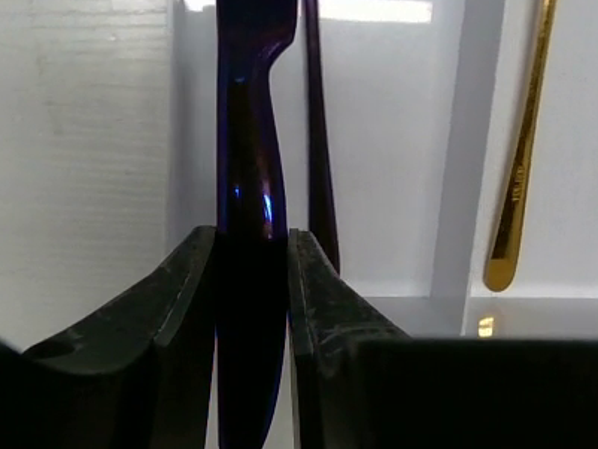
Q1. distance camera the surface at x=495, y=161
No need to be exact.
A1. Depth: 222 mm.

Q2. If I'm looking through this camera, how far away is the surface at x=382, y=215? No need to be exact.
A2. Close to 223 mm.

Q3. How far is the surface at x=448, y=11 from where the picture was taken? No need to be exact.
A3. 203 mm or so.

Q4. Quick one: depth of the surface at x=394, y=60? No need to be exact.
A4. Roughly 206 mm from the viewpoint.

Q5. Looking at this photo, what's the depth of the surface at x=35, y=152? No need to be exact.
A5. Close to 203 mm.

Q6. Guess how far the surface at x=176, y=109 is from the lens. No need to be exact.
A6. 204 mm or so.

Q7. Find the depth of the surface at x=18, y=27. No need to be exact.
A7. Maybe 190 mm.

